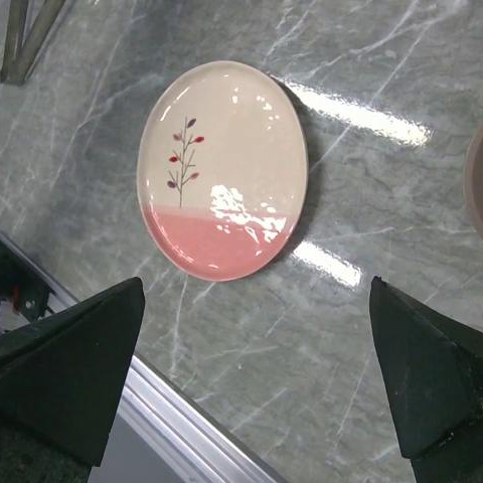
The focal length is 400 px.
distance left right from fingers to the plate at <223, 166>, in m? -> left 0.039 meters
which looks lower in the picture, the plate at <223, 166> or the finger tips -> the finger tips
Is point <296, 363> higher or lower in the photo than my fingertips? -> lower
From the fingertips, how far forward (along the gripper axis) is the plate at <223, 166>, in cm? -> approximately 21.8 centimeters
